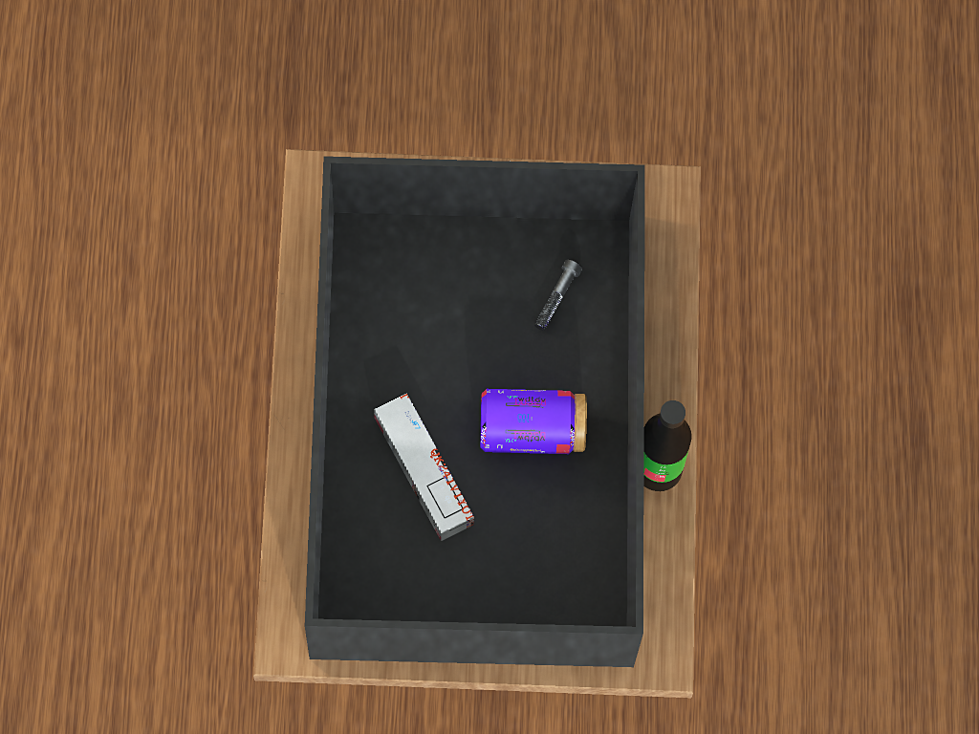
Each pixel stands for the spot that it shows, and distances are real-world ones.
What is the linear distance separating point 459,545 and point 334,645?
0.223m

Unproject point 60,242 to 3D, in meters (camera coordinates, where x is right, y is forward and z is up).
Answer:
(-0.653, 4.681, 0.190)

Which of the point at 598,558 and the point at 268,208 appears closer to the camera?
the point at 598,558

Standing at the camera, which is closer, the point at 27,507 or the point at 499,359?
the point at 499,359

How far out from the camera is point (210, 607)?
450.2cm

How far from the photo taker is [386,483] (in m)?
3.861

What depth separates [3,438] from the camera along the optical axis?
15.020 feet

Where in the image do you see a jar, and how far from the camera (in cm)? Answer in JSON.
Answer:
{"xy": [533, 421], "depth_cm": 381.0}

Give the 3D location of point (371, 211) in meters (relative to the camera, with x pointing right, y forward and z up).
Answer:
(-0.153, 3.971, 0.201)

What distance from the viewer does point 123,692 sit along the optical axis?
445.8cm

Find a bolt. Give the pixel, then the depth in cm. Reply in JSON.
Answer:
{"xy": [558, 292], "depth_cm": 392.7}

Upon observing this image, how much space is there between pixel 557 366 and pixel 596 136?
0.917 metres

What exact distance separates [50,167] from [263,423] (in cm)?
53.1

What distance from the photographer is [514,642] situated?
368.6 centimetres

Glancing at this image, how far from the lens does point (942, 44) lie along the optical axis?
15.813 feet

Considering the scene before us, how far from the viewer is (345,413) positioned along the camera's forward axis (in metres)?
3.889

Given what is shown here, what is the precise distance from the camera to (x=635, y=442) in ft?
12.256

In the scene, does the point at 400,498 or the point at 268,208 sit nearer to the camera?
the point at 400,498

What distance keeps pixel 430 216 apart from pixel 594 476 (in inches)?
16.02
